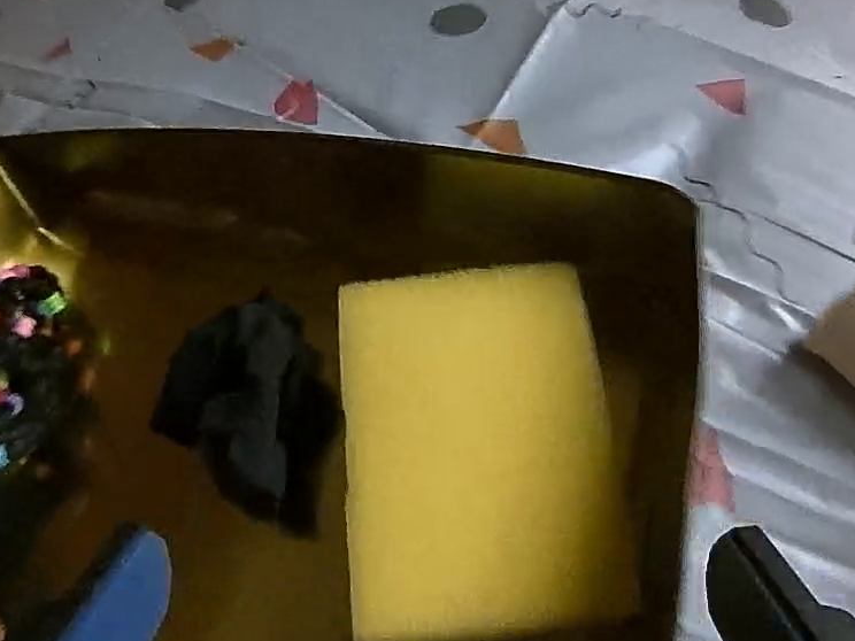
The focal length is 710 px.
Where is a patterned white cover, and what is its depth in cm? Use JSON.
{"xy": [853, 54], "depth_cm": 31.3}
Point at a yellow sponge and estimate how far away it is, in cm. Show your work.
Location: (483, 489)
Edge pixels: (348, 469), (611, 440)
Apparent span = √((611 − 348)² + (469 − 440)²) = 265 px
Physical span ≈ 6.6 cm
Depth = focal length × physical span / apparent span = 710 × 6.6 / 265 = 17.7 cm
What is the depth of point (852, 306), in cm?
19.4
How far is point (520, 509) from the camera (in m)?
0.163
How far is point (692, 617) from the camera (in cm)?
17.6
